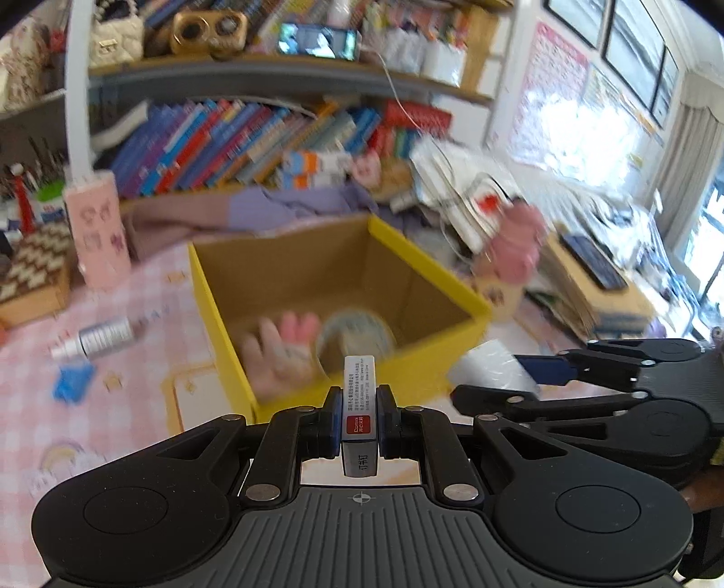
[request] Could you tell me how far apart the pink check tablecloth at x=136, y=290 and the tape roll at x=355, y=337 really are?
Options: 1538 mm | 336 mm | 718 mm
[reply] 336 mm
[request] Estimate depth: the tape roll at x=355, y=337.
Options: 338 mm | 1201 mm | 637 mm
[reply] 338 mm
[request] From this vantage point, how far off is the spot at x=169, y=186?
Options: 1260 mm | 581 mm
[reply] 581 mm
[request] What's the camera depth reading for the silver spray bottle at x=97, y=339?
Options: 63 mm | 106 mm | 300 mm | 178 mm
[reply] 300 mm
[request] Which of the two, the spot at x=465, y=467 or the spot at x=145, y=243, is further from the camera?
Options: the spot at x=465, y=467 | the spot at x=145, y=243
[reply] the spot at x=145, y=243
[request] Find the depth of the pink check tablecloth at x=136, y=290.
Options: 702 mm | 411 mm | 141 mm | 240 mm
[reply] 411 mm
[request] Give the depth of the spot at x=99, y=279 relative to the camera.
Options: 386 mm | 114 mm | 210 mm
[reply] 386 mm
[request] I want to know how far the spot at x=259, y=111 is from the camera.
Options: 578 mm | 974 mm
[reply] 578 mm
